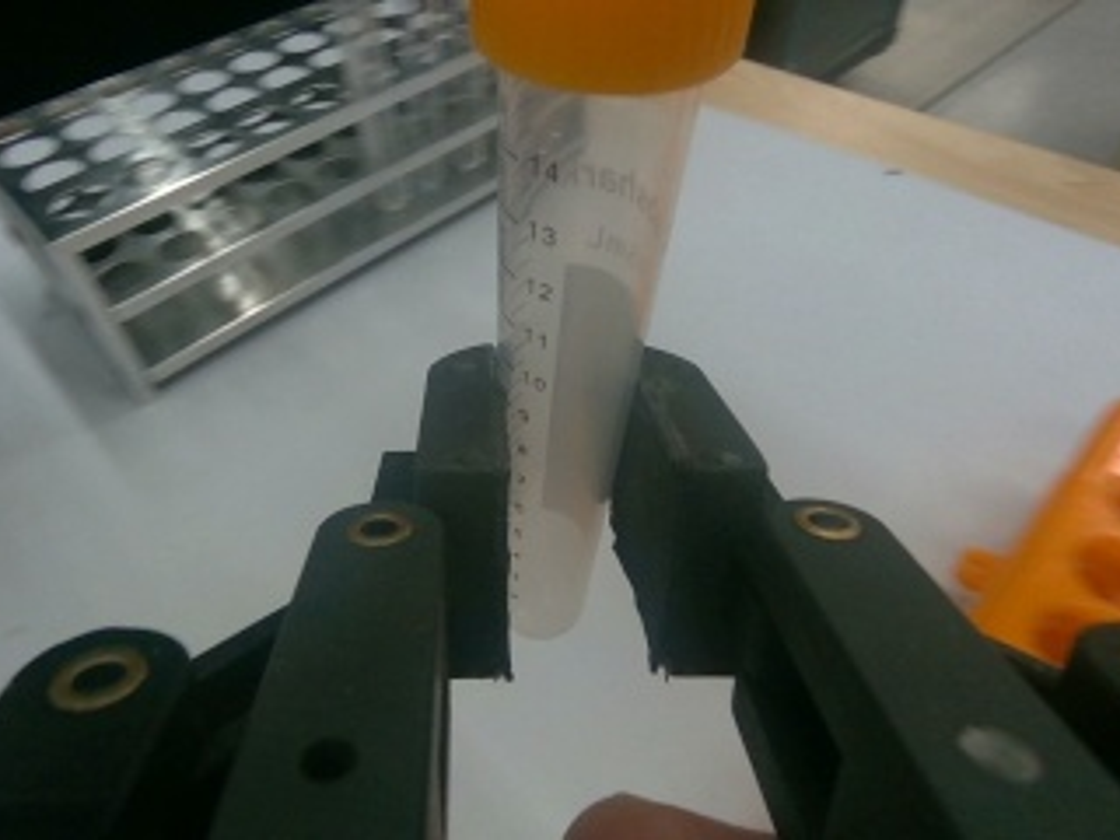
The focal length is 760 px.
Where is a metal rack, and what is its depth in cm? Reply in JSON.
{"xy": [201, 183], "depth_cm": 25.5}
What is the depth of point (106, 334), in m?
0.258
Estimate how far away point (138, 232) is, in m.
0.259
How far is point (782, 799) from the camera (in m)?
0.070
